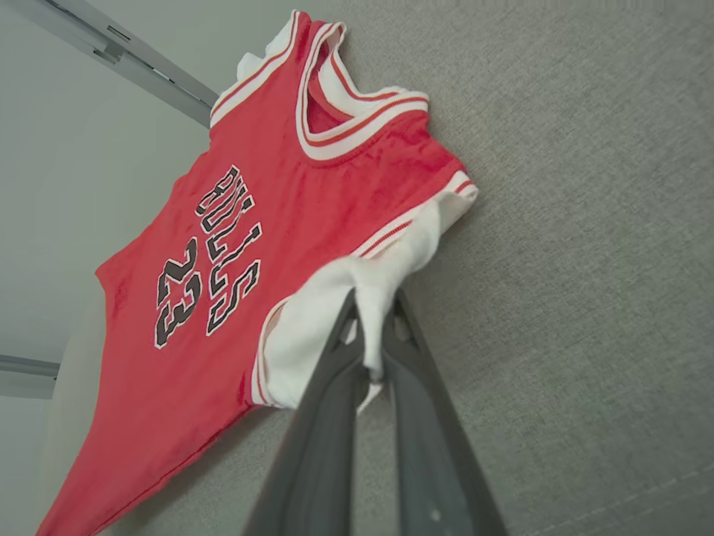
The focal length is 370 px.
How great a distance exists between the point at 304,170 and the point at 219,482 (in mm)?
201

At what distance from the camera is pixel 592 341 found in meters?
0.13

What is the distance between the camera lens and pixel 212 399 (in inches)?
8.82

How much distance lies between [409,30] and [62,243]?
1.00 metres

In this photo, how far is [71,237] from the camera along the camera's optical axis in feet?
2.90

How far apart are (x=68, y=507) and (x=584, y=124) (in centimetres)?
42.8

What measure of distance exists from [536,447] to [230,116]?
367 millimetres

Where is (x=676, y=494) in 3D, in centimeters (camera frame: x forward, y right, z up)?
(10.7, 9.8, -6.9)

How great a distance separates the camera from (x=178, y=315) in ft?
0.98

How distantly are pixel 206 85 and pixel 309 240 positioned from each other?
66.7 centimetres

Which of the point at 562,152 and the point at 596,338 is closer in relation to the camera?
the point at 596,338

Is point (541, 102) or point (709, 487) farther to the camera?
point (541, 102)

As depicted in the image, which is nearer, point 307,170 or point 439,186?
point 439,186

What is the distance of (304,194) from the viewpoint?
235mm

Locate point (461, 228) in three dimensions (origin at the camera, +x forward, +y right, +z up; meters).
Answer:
(0.168, 0.048, 0.018)

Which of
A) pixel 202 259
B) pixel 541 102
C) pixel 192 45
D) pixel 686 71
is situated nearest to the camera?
pixel 686 71

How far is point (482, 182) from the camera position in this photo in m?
0.17

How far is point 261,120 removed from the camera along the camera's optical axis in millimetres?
313

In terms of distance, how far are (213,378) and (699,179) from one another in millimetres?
255

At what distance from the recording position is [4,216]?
79.5cm

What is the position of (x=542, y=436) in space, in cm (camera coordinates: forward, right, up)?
(13.2, 6.7, -6.1)

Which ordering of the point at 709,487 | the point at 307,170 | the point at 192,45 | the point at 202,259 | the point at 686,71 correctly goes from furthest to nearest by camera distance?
the point at 192,45
the point at 202,259
the point at 307,170
the point at 686,71
the point at 709,487

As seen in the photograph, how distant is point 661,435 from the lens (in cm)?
11.2
